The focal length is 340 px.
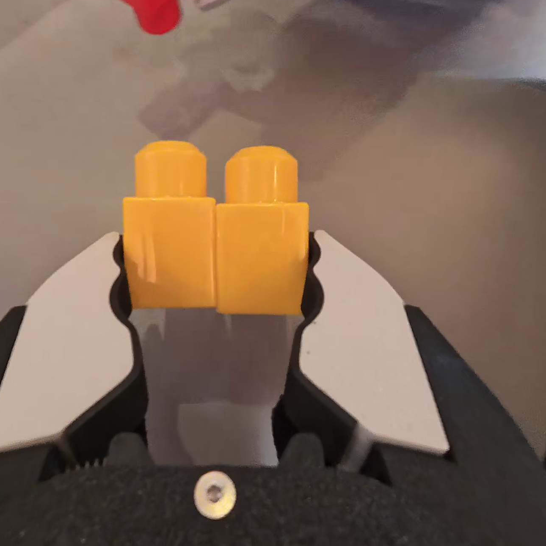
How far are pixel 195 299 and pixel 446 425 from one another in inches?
2.98

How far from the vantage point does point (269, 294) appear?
118 millimetres

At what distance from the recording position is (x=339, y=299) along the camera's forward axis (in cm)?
9.5

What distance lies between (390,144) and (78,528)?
10.22 inches

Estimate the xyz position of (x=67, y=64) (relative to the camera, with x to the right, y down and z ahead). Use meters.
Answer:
(-0.149, -0.151, 0.217)

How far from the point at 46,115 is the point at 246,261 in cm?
19.7

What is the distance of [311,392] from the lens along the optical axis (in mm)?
71

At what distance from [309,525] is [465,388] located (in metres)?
0.044

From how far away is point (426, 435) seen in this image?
0.219 ft

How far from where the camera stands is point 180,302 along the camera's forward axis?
0.114 m

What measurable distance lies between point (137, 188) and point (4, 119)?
0.564ft

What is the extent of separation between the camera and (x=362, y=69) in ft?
0.858

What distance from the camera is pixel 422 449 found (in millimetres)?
65

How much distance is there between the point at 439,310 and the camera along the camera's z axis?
0.219 m

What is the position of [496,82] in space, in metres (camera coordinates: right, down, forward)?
(0.162, -0.144, 0.279)

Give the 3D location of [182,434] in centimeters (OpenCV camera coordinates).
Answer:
(-4.8, 8.2, 17.4)

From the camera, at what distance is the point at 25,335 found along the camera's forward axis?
0.072m
